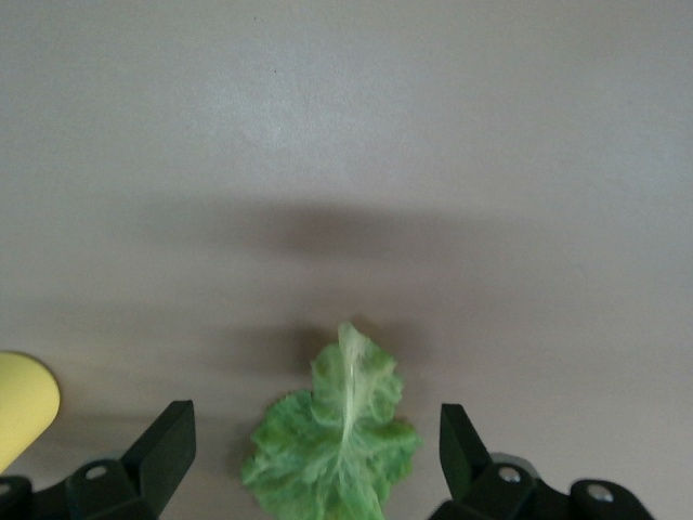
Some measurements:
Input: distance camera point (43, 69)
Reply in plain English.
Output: I'd say 23.7 centimetres.
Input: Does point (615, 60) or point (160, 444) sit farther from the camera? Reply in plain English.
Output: Point (615, 60) sits farther back.
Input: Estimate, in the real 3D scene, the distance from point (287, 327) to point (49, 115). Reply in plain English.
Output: Somewhere around 19.0 centimetres.
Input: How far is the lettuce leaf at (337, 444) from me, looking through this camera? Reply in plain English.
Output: It's about 28.2 centimetres away.
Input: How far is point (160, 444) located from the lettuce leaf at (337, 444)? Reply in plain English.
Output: About 18.0 centimetres, straight-line.
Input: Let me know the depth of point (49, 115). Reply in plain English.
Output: Maybe 24.2 centimetres.
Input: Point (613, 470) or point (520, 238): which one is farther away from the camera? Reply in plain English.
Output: Point (613, 470) is deeper.
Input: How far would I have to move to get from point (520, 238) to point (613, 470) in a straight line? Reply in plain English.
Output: ~20.6 centimetres
